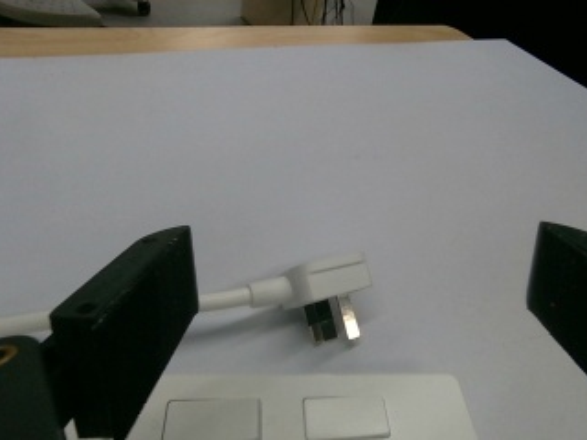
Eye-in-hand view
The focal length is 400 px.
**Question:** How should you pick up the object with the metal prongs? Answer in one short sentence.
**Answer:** Grip it by its plastic body rather than by the prongs or the cable.

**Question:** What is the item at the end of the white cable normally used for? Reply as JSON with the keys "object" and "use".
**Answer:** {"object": "plug", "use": "connecting an electrical device to a power socket"}

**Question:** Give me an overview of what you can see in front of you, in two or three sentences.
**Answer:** A white plug with metal prongs lies on a pale, flat surface, with its white cable running off to the left. Part of a white object with two rectangular sections on top is visible at the bottom, between two dark gripper fingers. A light wooden edge and a dim floor area are in the background.

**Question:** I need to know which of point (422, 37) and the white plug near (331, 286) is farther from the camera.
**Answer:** Point (422, 37)

